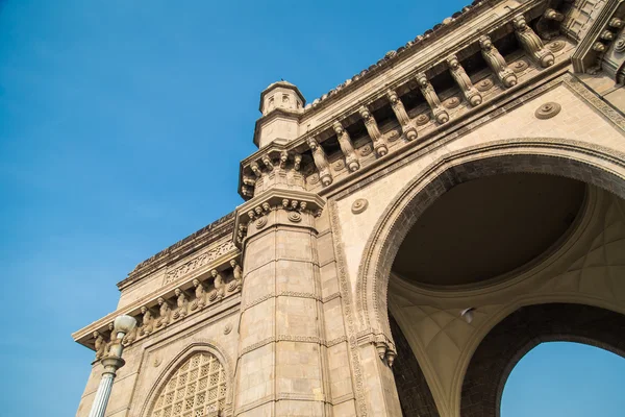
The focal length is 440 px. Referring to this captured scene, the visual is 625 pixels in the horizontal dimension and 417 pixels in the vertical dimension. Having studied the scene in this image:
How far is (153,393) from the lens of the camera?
10.7m

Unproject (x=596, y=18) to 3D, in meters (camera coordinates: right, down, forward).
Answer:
(4.74, -3.17, 7.39)

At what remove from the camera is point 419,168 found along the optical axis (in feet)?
28.5

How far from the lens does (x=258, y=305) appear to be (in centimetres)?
788

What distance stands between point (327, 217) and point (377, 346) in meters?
3.16

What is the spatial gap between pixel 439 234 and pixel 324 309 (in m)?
5.40

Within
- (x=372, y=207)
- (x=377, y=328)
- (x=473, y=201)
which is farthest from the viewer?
(x=473, y=201)

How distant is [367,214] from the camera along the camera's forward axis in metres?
8.71

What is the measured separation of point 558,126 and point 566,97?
68cm

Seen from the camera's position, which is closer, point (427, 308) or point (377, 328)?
point (377, 328)

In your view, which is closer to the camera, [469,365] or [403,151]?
[403,151]

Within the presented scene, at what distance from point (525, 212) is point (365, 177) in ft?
16.8

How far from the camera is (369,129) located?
9617 millimetres

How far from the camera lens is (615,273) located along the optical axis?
11.4 m

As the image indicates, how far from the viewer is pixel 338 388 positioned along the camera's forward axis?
6.72m

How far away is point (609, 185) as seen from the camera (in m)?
6.64

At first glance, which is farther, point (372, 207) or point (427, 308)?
point (427, 308)

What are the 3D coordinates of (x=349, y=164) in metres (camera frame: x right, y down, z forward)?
(0.80, -0.96, 9.60)

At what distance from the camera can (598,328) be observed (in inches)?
464

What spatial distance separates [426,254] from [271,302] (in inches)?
244

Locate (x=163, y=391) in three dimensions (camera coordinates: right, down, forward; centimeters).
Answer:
(-363, 445, 1077)

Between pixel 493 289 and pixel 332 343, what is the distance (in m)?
7.57

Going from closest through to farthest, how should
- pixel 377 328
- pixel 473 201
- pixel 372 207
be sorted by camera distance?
pixel 377 328 → pixel 372 207 → pixel 473 201
